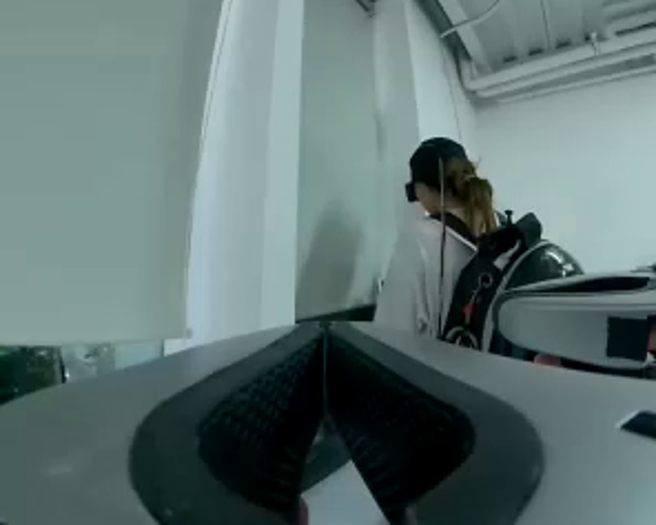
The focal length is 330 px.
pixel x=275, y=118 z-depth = 61.3 cm
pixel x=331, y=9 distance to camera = 107.8 cm
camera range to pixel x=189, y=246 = 67.9 cm
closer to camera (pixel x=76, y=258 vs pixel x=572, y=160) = pixel x=76, y=258
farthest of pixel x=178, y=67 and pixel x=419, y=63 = pixel x=419, y=63
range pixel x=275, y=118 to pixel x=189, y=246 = 32.5 cm
